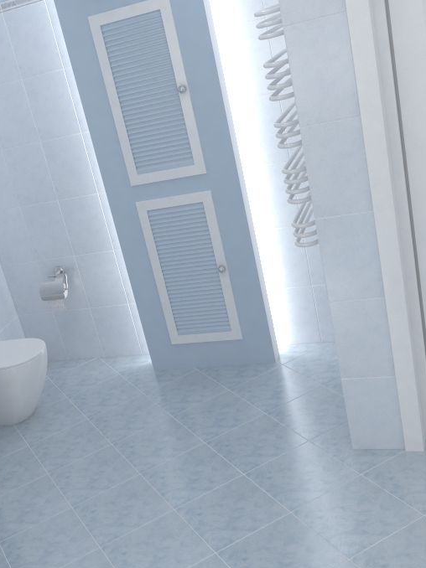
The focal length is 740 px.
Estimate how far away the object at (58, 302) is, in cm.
432.1
